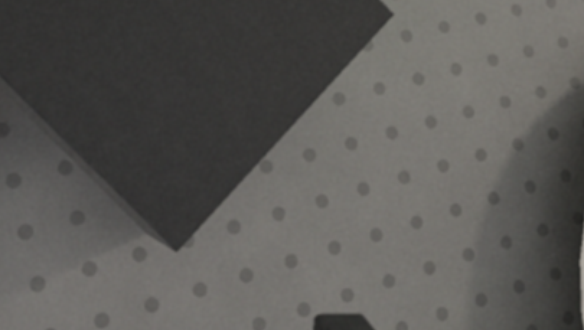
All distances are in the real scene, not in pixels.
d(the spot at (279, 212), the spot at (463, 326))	8cm
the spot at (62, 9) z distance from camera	13cm
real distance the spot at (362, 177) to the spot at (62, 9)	12cm
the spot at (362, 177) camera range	22cm
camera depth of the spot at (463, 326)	23cm
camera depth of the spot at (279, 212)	21cm
